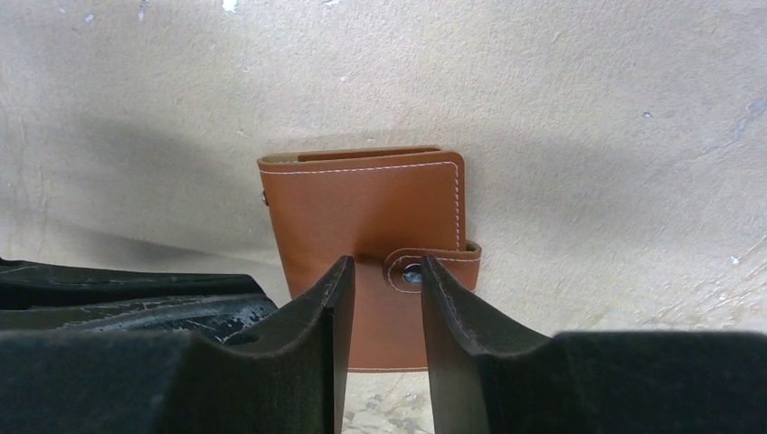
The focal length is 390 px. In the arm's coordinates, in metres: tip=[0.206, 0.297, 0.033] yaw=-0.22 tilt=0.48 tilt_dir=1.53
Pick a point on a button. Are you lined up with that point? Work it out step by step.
Button: at (411, 271)
Spot straight below the gripper: (390, 245)
Gap right in the picture ≈ 0.010 m
Gap up in the picture ≈ -0.011 m
Picture right, in the arm's axes = (cos(yaw), sin(yaw)) = (cos(-0.22), sin(-0.22)) = (0.976, -0.218)
Picture up, in the arm's axes = (-sin(yaw), cos(yaw)) = (0.218, 0.976)
Move = gap right * picture right + gap up * picture up = 0.010 * (0.976, -0.218) + (-0.011) * (0.218, 0.976) = (0.007, -0.013) m
Goal = tip + move = (0.206, 0.297) + (0.007, -0.013) = (0.213, 0.284) m
Distance to move = sqrt(0.007^2 + (-0.013)^2) = 0.015 m
Lined up (within 0.02 m)? 0.015 < 0.02, so yes
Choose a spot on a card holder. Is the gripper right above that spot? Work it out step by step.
Card holder: at (371, 208)
Spot straight below the gripper: (390, 245)
Gap right in the picture ≈ -0.007 m
Gap up in the picture ≈ 0.017 m
Picture right, in the arm's axes = (cos(yaw), sin(yaw)) = (cos(-0.22), sin(-0.22)) = (0.976, -0.218)
Picture up, in the arm's axes = (-sin(yaw), cos(yaw)) = (0.218, 0.976)
Move = gap right * picture right + gap up * picture up = -0.007 * (0.976, -0.218) + 0.017 * (0.218, 0.976) = (-0.003, 0.018) m
Goal = tip + move = (0.206, 0.297) + (-0.003, 0.018) = (0.203, 0.315) m
Distance to move = sqrt((-0.003)^2 + 0.018^2) = 0.018 m
Lined up (within 0.02 m)? 0.018 < 0.02, so yes
